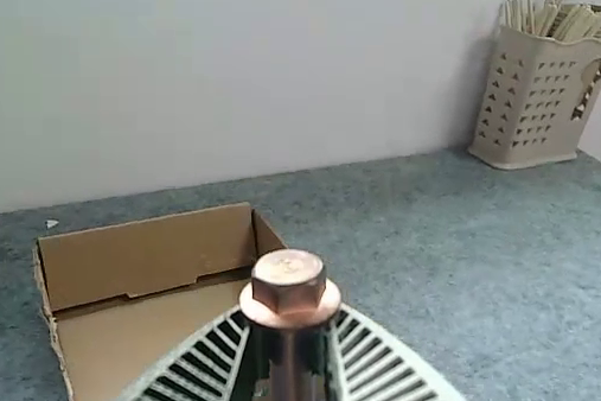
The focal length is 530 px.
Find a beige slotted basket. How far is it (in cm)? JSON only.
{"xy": [543, 82], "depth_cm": 60.2}
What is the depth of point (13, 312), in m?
0.361
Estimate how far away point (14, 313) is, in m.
0.360
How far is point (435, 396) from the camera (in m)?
0.089
